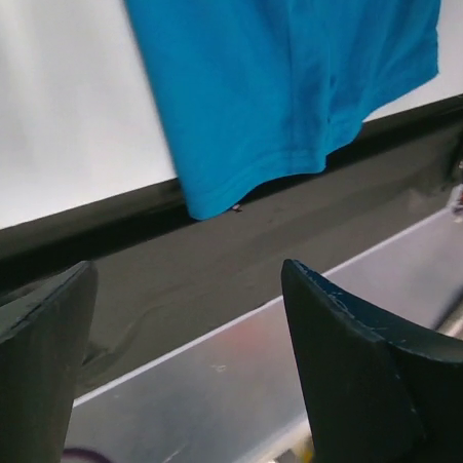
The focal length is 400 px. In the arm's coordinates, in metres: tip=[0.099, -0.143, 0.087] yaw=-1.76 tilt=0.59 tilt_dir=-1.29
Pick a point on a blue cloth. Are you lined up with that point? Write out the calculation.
Blue cloth: pixel (269, 64)
Where the gripper would land: (107, 169)
Gap right in the image ~ 0.094 m
Gap up in the image ~ 0.040 m
Image right, in the arm's axes = (cos(yaw), sin(yaw)) = (cos(-1.76), sin(-1.76)) = (-0.188, -0.982)
Image up, in the arm's axes = (-sin(yaw), cos(yaw)) = (0.982, -0.188)
Move = gap right * image right + gap up * image up = 0.094 * (-0.188, -0.982) + 0.040 * (0.982, -0.188) = (0.022, -0.100) m
New position = tip + move = (0.099, -0.143) + (0.022, -0.100) = (0.121, -0.243) m
Length of the move = sqrt(0.022**2 + (-0.100)**2) = 0.102 m
Lined up (within 0.02 m)? 0.102 >= 0.02, so no
